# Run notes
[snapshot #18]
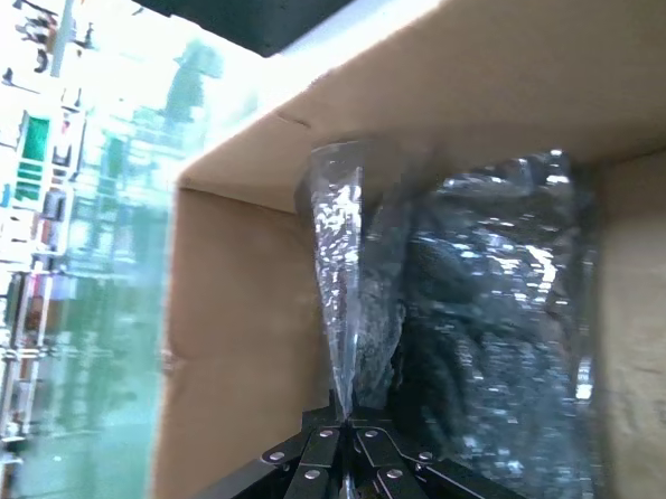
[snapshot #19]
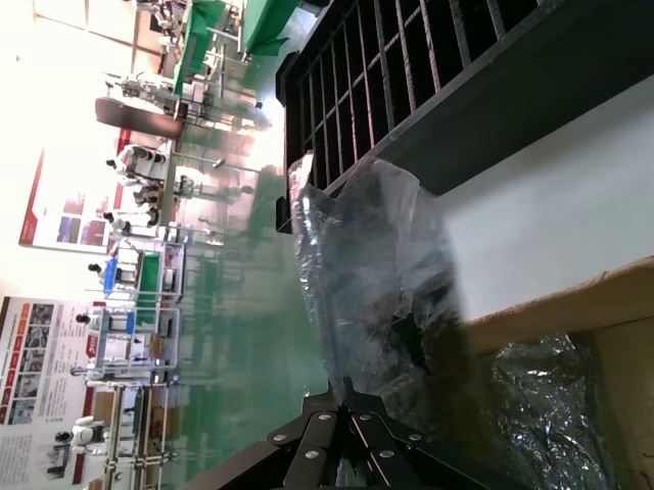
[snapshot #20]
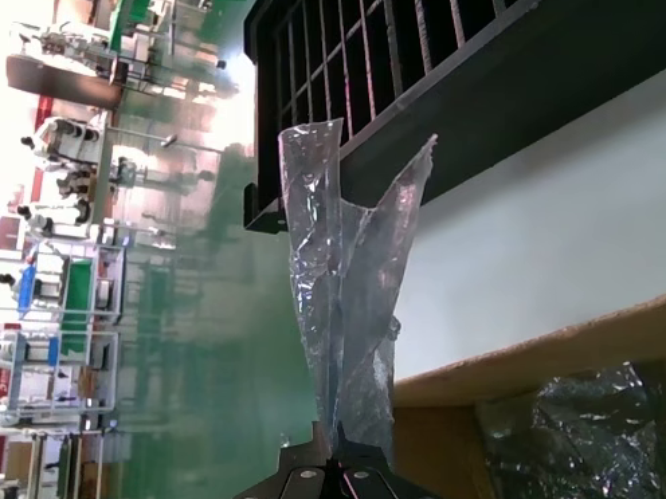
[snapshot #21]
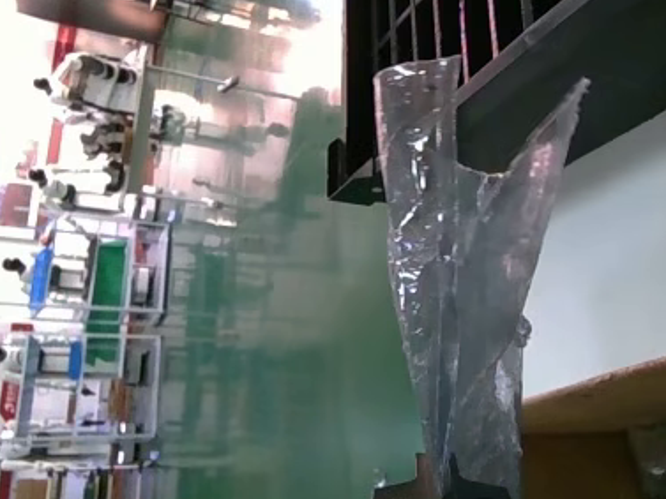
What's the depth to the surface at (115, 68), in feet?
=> The z-distance from the camera to the surface at (115, 68) is 16.0 feet.
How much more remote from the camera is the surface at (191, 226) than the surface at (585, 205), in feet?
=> The range offset of the surface at (191, 226) beyond the surface at (585, 205) is 17.4 feet.
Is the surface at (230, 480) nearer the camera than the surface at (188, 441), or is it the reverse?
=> Of the surface at (230, 480) and the surface at (188, 441), the shallower in depth is the surface at (230, 480).
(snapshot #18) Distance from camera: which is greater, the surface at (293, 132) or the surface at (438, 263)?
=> Of the two, the surface at (293, 132) and the surface at (438, 263), the farther is the surface at (438, 263).
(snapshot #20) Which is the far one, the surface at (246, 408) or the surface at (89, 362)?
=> From the camera's viewpoint, the farther of the surface at (246, 408) and the surface at (89, 362) is the surface at (89, 362).
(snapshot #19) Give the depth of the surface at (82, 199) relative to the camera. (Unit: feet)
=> The estimated depth of the surface at (82, 199) from the camera is 19.9 feet.
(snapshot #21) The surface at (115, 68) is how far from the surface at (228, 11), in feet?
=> As the crow flies, the surface at (228, 11) to the surface at (115, 68) is 3.4 feet.
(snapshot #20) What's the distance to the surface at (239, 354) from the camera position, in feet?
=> The range from the camera to the surface at (239, 354) is 10.0 feet.
